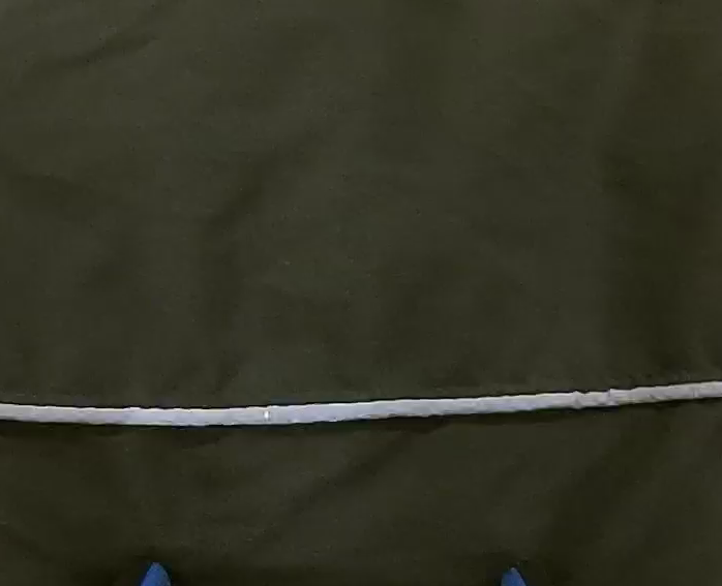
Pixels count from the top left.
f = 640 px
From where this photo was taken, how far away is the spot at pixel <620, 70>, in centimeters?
The depth is 13.3 centimeters.
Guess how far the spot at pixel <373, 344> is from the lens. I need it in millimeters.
Somewhere near 116 millimeters.
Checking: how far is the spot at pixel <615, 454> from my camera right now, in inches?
4.4 inches from the camera.
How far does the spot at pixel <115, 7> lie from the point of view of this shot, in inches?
It's roughly 5.1 inches from the lens.
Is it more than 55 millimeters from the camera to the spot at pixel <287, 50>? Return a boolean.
true
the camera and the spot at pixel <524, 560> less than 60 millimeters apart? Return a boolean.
false
